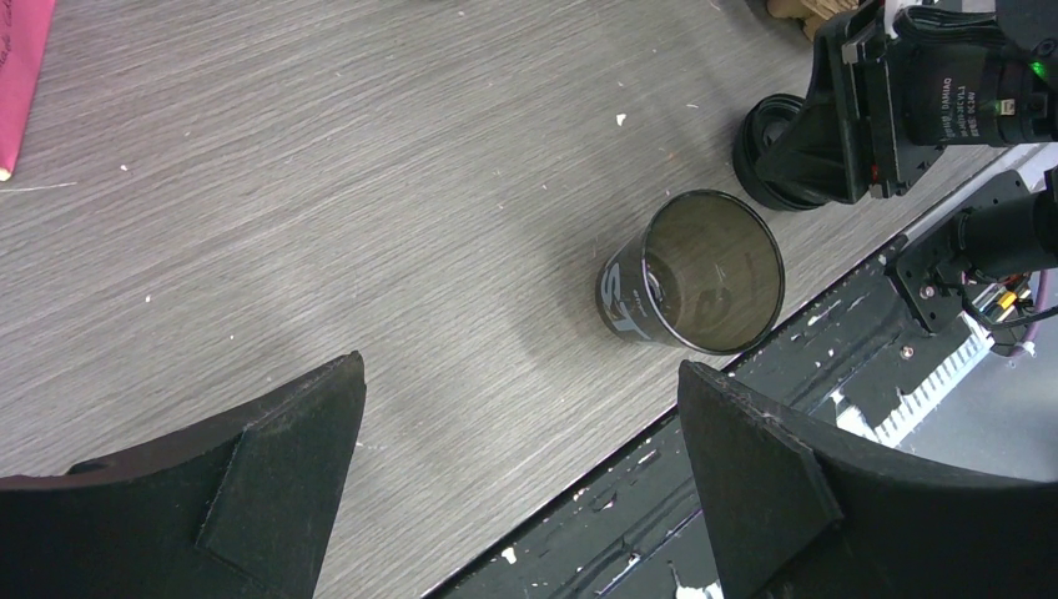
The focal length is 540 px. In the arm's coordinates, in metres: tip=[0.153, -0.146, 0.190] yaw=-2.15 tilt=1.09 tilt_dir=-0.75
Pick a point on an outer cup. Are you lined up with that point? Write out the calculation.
Outer cup: at (693, 281)
Spot straight below the gripper: (430, 387)
Offset right in the image ≈ 0.164 m
Offset up in the image ≈ 0.069 m
Image right, in the arm's axes = (cos(yaw), sin(yaw)) = (cos(-2.15), sin(-2.15)) = (-0.547, -0.837)
Image up, in the arm's axes = (-sin(yaw), cos(yaw)) = (0.837, -0.547)
Move = offset right * image right + offset up * image up = 0.164 * (-0.547, -0.837) + 0.069 * (0.837, -0.547) = (-0.032, -0.175) m
New position = tip + move = (0.153, -0.146) + (-0.032, -0.175) = (0.121, -0.321) m
Length of the move = sqrt((-0.032)^2 + (-0.175)^2) = 0.178 m
Lined up (within 0.02 m)? 0.178 >= 0.02, so no
